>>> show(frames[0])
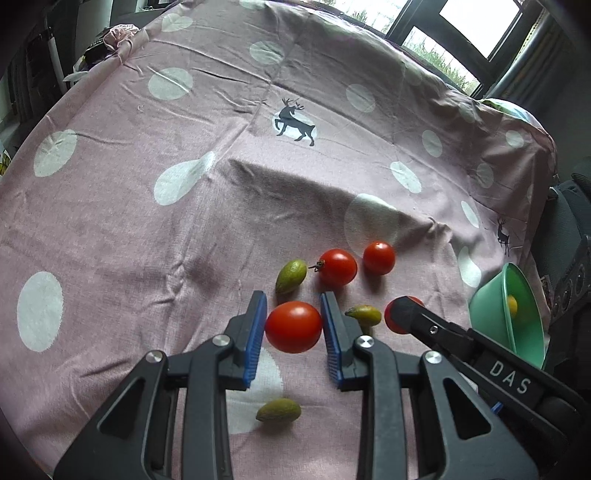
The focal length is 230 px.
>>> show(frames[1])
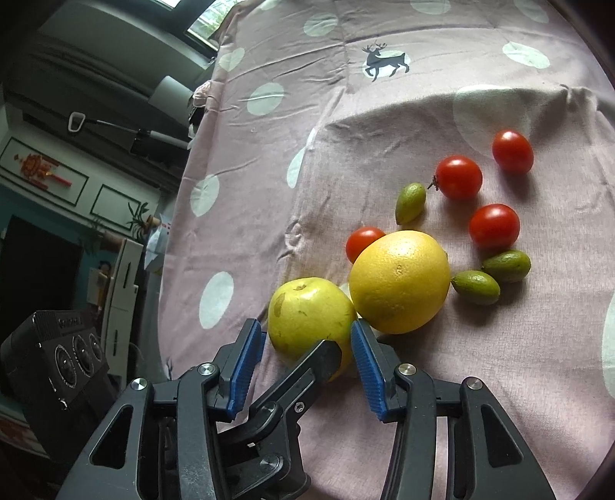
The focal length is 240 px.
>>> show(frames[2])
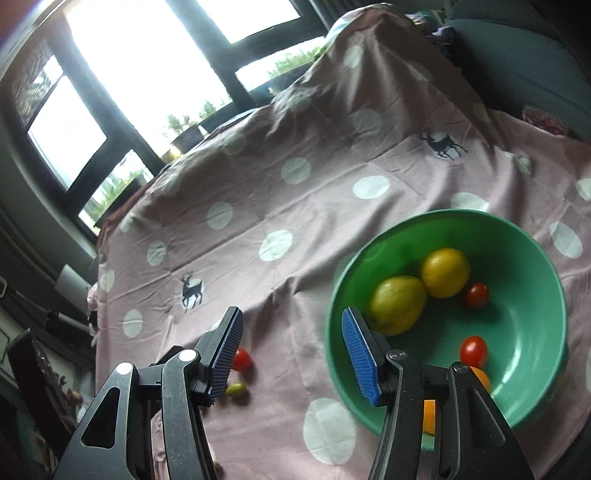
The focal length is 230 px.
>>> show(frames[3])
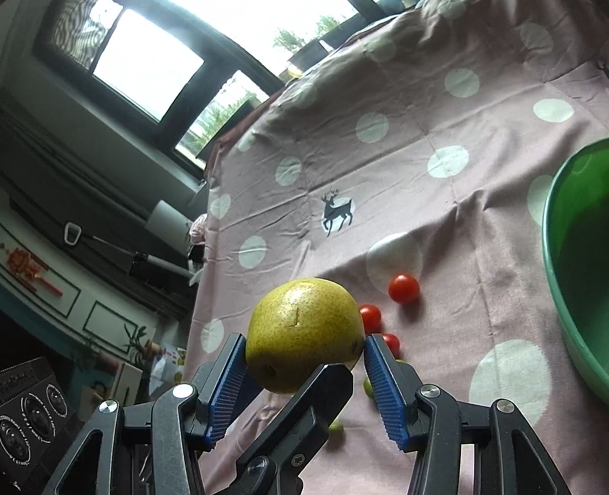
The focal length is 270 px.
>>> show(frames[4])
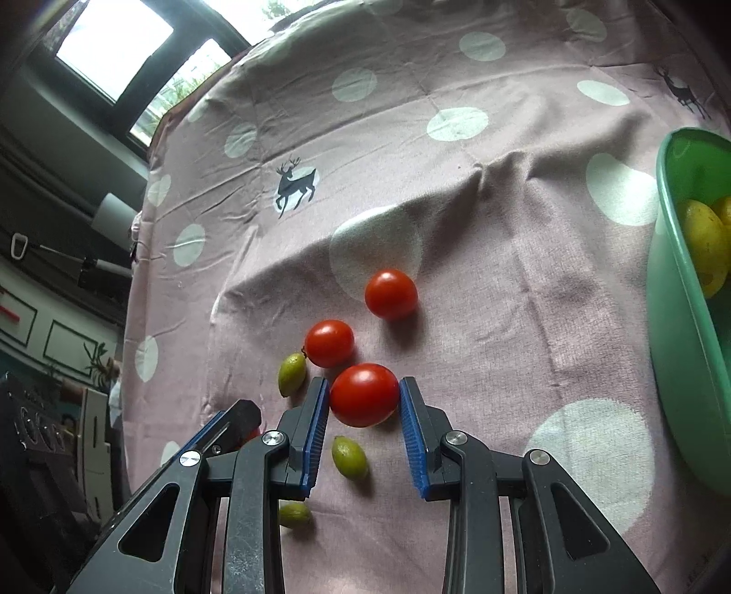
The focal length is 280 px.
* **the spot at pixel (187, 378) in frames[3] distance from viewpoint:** 18 in
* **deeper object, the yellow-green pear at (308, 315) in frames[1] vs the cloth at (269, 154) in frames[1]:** the cloth
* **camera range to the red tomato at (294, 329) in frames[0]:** 4 in
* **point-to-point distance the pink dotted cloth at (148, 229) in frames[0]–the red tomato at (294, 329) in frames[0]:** 5 in
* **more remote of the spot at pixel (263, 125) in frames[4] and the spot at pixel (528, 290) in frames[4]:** the spot at pixel (263, 125) in frames[4]
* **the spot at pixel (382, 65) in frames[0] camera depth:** 14 in
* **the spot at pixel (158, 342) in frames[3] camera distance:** 78 in
